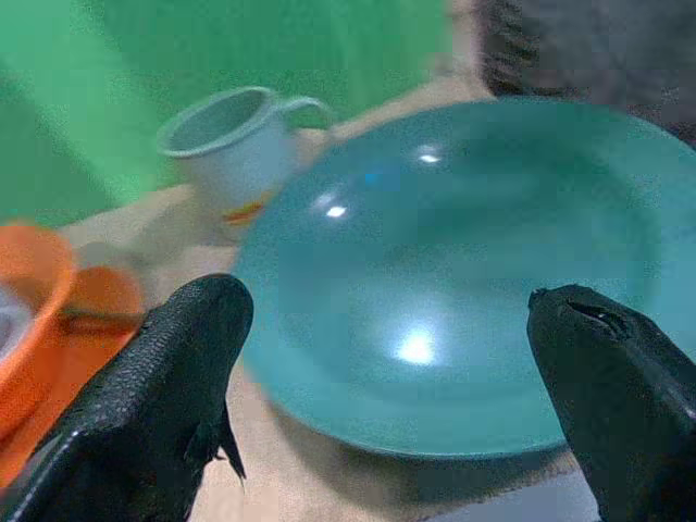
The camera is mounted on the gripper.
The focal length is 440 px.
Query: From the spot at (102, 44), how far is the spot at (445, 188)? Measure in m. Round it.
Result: 0.27 m
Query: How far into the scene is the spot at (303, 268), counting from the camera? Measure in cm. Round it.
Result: 25 cm
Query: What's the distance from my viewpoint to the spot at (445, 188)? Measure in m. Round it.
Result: 0.26 m
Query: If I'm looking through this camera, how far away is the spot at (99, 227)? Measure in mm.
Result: 402 mm
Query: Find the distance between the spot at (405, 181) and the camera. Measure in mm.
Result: 274 mm
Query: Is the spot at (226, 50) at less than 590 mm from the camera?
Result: Yes
